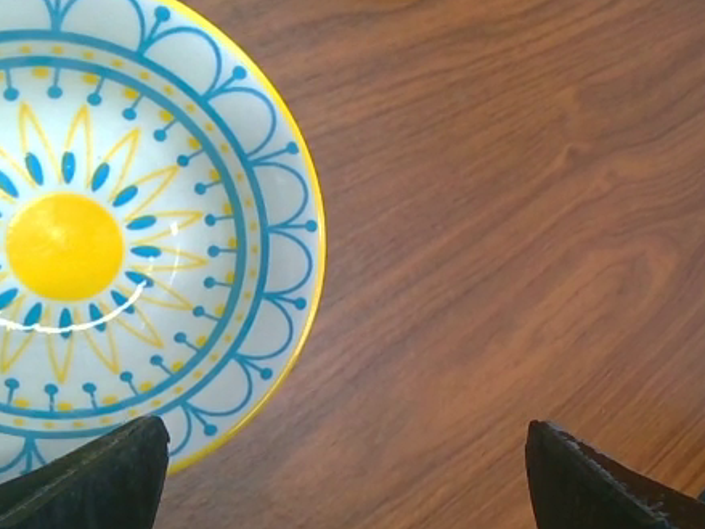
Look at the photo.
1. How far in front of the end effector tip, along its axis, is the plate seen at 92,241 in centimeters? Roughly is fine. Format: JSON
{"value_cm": 6}
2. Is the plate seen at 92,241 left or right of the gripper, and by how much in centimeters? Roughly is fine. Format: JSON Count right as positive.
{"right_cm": -8}
